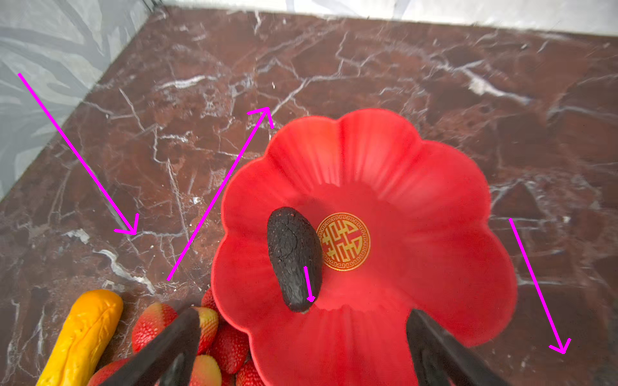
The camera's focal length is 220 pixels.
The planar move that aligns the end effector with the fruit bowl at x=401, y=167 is 10.9 cm to the right and 0.7 cm up.
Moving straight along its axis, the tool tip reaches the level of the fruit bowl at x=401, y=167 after 15.5 cm.
